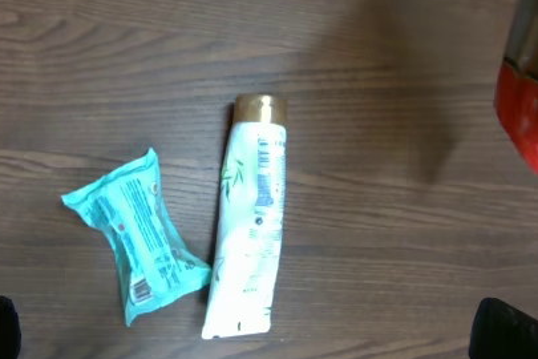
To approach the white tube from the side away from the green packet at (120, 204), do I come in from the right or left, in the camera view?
right
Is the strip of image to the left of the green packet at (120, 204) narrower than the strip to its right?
yes
